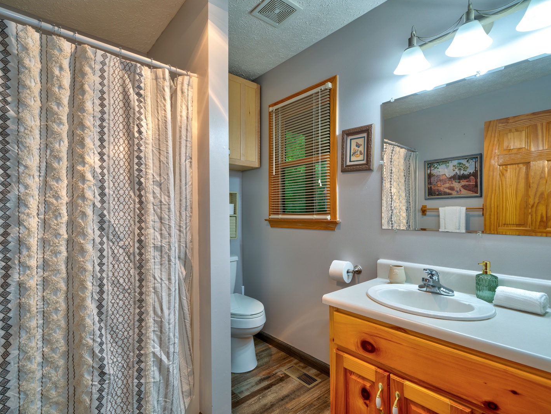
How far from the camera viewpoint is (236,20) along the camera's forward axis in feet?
6.01

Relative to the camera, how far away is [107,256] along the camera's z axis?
127cm

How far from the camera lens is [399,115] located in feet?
5.31

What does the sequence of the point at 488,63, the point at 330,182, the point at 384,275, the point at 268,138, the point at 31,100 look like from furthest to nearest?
the point at 268,138, the point at 330,182, the point at 384,275, the point at 488,63, the point at 31,100

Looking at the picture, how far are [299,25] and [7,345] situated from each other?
91.3 inches

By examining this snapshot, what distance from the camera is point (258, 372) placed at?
2.05m

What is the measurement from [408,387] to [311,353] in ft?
3.90

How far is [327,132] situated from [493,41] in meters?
1.00

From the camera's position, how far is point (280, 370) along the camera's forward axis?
2.08 m

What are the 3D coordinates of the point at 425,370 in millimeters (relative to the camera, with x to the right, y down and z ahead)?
(547, 596, 1016)

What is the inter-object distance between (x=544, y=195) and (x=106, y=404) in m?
2.10

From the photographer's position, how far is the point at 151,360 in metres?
1.34

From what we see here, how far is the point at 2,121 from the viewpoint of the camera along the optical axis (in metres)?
1.05

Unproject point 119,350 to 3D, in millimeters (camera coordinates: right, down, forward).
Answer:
(-742, 676, 1287)

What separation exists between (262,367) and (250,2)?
2.52 meters

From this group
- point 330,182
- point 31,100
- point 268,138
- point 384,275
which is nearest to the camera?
point 31,100

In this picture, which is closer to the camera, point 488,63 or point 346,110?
point 488,63

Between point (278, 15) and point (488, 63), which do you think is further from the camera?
point (278, 15)

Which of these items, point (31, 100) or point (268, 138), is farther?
point (268, 138)

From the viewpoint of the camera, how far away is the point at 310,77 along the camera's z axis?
85.2 inches

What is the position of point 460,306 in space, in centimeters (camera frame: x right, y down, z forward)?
(81, 43, 122)

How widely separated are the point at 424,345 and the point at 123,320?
4.29ft

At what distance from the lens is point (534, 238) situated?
3.94 feet
